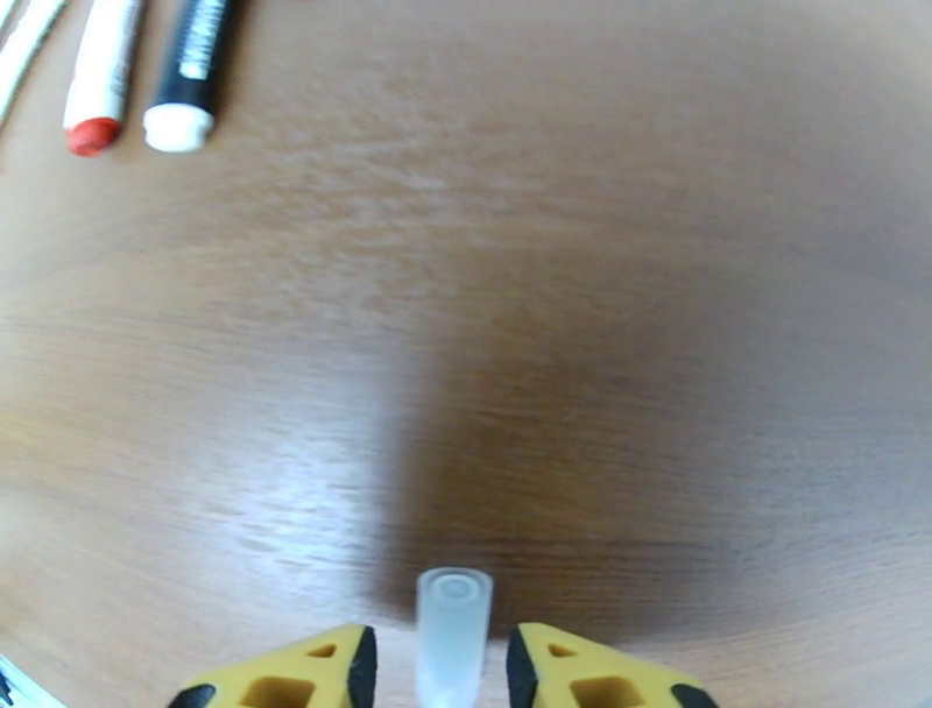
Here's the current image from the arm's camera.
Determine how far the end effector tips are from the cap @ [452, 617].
1.6 cm, roughly.
